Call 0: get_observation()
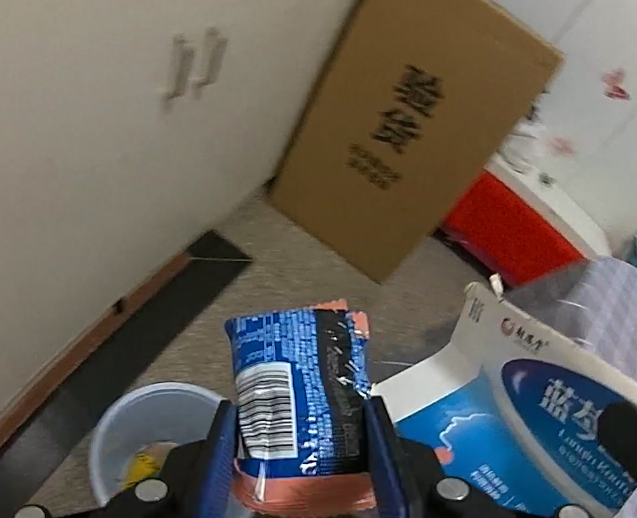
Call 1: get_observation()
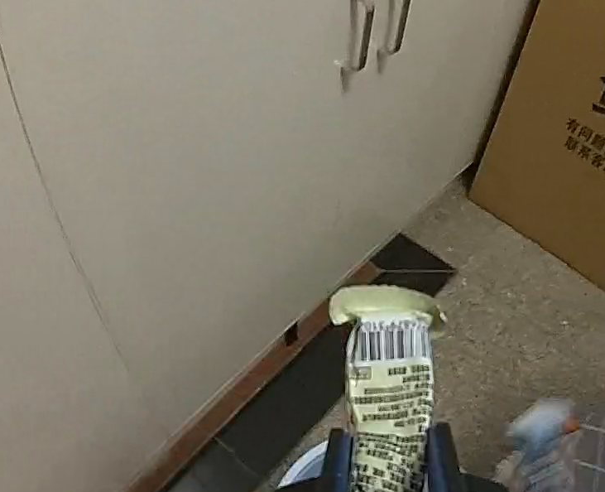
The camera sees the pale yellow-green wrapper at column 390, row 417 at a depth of 123 millimeters.
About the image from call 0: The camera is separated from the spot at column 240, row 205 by 1238 millimeters.
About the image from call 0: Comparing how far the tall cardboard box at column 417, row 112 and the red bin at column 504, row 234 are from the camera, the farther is the red bin.
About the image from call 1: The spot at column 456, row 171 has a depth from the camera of 1129 millimeters.
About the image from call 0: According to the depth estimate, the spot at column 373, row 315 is 1184 millimeters from the camera.
